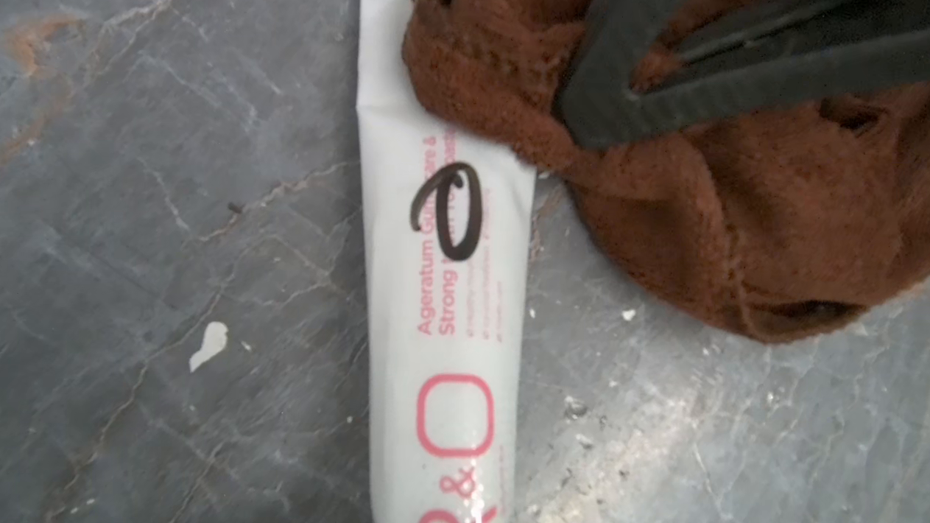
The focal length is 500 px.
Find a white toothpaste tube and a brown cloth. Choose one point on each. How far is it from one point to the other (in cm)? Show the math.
White toothpaste tube: pixel (446, 188), depth: about 10.6 cm
Brown cloth: pixel (775, 218), depth: about 11.2 cm
Difference in the image plane: about 7.5 cm
Depth difference = 11.2 - 10.6 = 0.6 cm
Distance = sqrt(difference in the image plane^2 + depth difference^2) = sqrt(7.5^2 + 0.6^2) = 7.5 cm
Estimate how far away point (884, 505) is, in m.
0.131
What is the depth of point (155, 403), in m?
0.112
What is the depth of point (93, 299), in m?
0.113
